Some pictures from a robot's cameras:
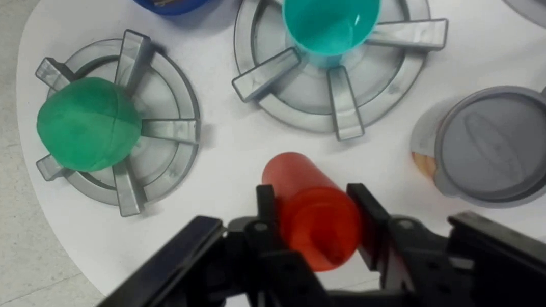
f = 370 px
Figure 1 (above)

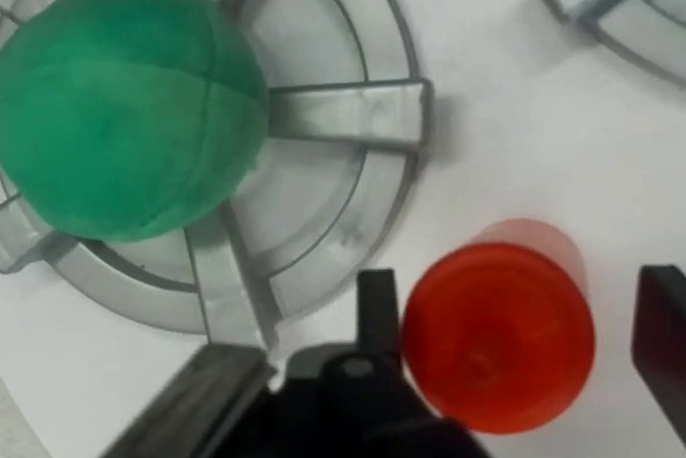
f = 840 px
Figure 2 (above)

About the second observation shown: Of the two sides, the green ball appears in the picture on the left.
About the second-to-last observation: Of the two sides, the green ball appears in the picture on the left.
